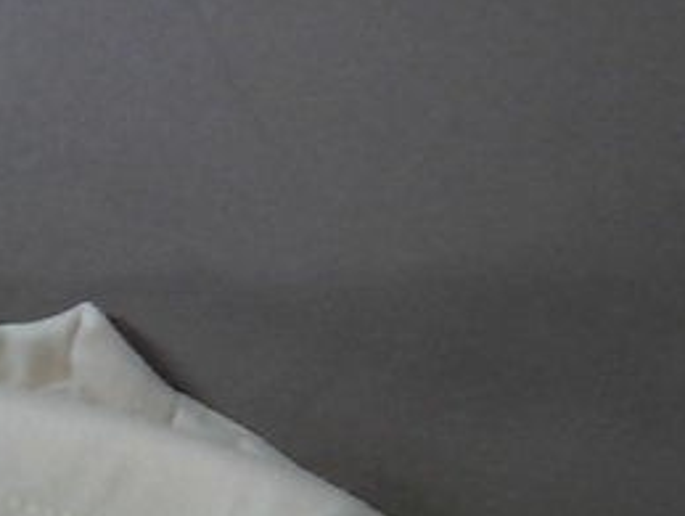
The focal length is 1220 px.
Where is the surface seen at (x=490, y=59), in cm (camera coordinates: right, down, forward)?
(2.1, -2.9, 18.3)

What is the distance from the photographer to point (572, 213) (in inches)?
7.08

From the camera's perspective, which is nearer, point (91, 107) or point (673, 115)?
point (673, 115)

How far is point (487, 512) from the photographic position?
0.182 meters

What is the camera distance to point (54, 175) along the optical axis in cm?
20.0

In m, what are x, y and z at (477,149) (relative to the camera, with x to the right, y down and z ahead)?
(0.020, -0.016, 0.183)

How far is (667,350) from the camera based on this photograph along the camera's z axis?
0.176m

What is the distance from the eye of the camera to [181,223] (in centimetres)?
19.4

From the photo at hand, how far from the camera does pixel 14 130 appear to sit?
20.2 centimetres

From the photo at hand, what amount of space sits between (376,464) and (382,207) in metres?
0.039

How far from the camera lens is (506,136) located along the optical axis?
182 millimetres

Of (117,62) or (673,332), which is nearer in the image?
(673,332)

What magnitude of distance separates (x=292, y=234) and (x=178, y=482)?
1.67 inches

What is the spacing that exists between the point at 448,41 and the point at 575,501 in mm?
70

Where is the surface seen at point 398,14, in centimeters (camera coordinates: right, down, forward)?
(0.8, -3.6, 18.7)

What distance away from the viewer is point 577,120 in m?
0.180

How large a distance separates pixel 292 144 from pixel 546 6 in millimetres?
42

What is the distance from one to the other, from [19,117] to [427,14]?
69mm

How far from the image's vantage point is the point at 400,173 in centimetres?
18.6

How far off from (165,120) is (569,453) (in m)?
0.081

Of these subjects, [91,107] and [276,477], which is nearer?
[276,477]
